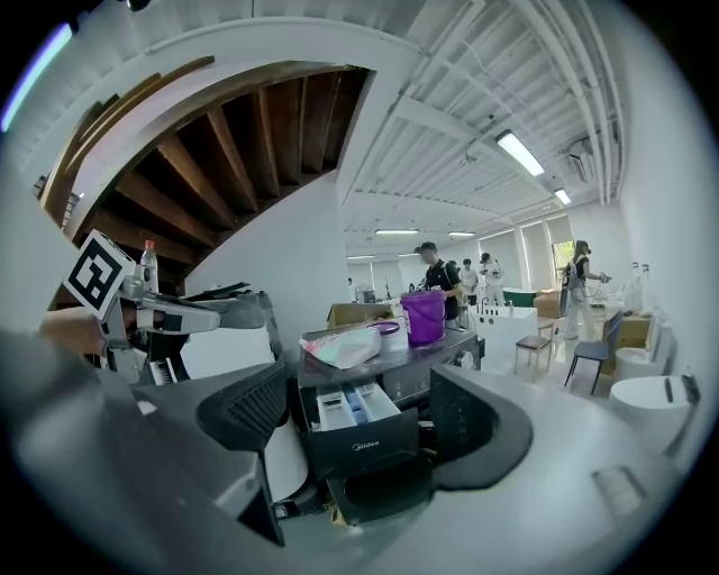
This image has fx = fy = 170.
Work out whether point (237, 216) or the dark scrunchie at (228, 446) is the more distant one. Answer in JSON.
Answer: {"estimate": null}
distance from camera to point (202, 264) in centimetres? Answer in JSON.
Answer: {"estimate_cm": 130.1}
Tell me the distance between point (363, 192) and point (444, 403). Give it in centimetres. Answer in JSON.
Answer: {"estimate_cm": 293.1}
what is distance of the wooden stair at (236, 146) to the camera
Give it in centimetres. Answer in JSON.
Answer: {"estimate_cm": 80.0}
